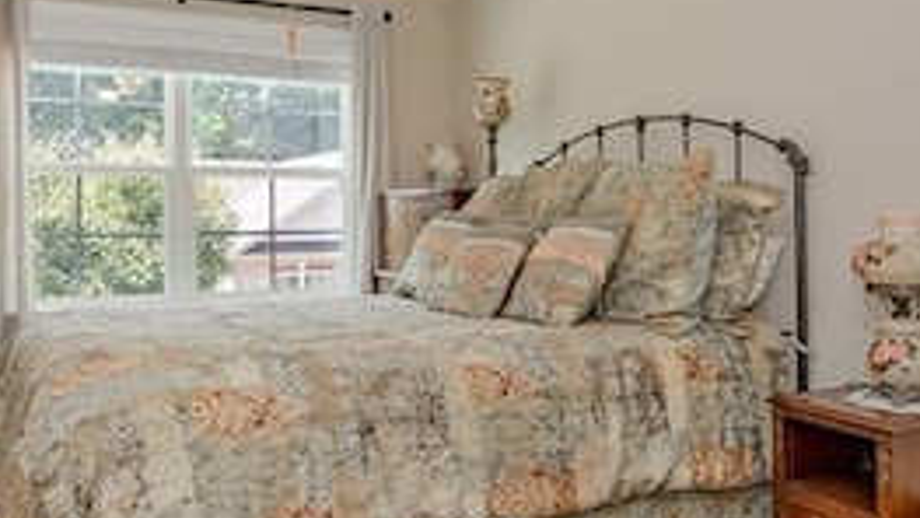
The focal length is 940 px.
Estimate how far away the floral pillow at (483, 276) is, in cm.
312.7
